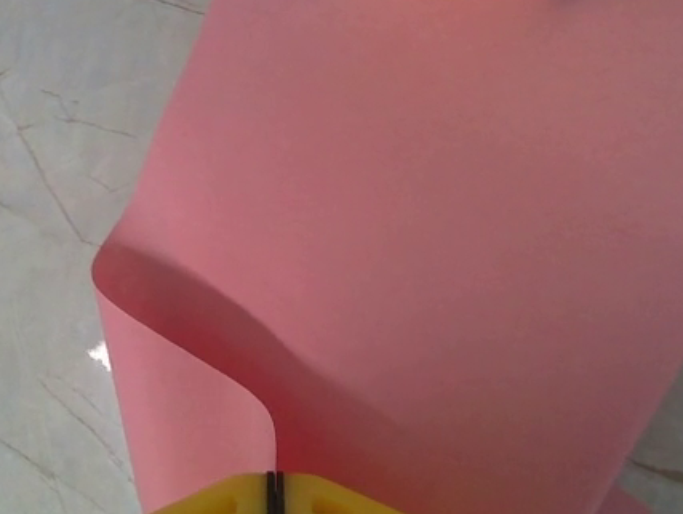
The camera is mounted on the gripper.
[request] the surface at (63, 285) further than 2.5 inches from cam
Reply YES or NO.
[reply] YES
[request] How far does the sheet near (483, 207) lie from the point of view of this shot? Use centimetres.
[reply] about 10.2 centimetres
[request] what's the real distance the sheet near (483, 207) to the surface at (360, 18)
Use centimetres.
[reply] about 3.9 centimetres
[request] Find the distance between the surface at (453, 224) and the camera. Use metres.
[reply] about 0.103 metres
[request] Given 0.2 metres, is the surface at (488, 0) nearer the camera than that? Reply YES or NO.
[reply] YES
